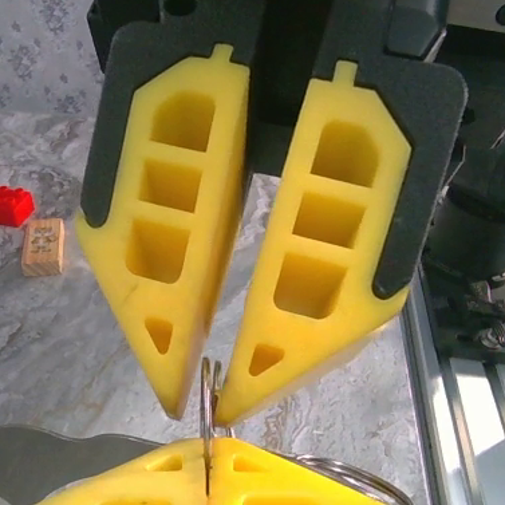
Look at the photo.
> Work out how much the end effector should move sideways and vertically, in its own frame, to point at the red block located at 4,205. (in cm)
Left by 17.5 cm, down by 7.4 cm.
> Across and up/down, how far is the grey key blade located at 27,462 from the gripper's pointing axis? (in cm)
Left by 9.7 cm, down by 15.0 cm.
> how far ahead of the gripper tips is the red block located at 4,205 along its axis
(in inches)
Approx. 14.6 in.
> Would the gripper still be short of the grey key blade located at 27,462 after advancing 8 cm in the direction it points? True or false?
True.
